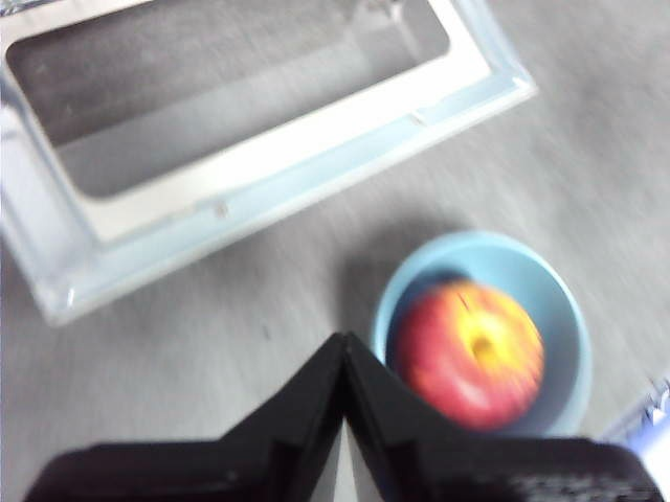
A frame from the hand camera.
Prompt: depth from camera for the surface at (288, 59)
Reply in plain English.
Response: The distance between the lens and the surface at (288, 59) is 29.8 centimeters.

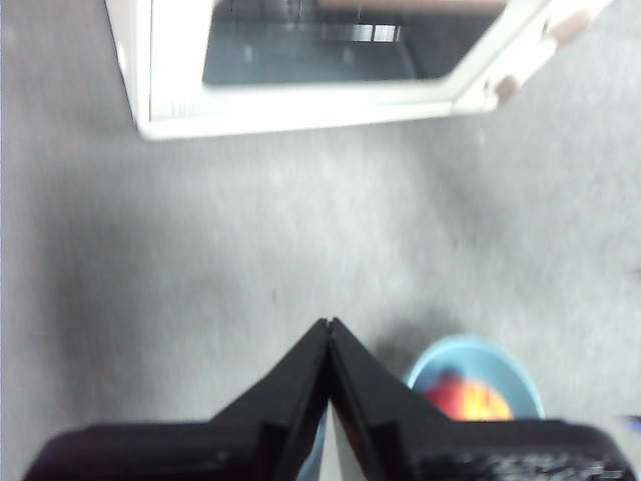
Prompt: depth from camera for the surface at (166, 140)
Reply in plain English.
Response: The distance between the lens and the surface at (166, 140) is 37.5 centimeters.

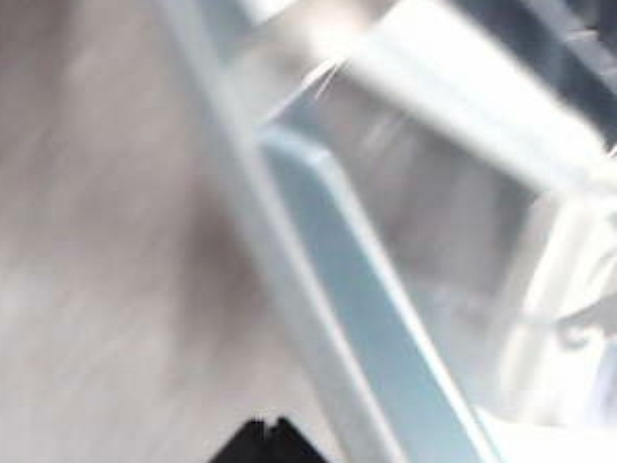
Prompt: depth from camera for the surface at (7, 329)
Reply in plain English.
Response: The distance between the lens and the surface at (7, 329) is 19.7 centimeters.

